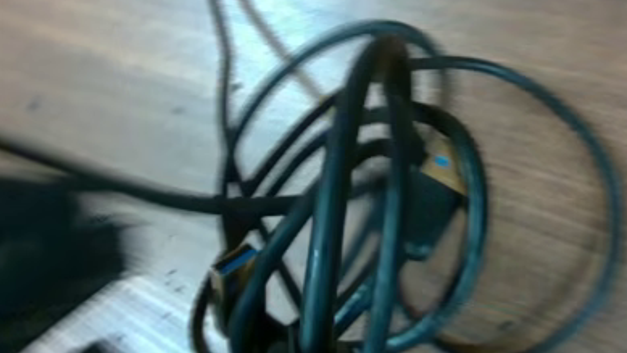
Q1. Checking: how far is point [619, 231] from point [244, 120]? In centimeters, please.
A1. approx. 21.3 centimeters

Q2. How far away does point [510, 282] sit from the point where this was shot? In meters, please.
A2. approx. 0.260 meters

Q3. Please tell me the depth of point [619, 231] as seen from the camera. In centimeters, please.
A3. approx. 24.0 centimeters

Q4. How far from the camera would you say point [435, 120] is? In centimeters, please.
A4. approx. 27.2 centimeters

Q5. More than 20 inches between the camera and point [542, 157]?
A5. no

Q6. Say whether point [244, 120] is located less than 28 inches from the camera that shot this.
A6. yes

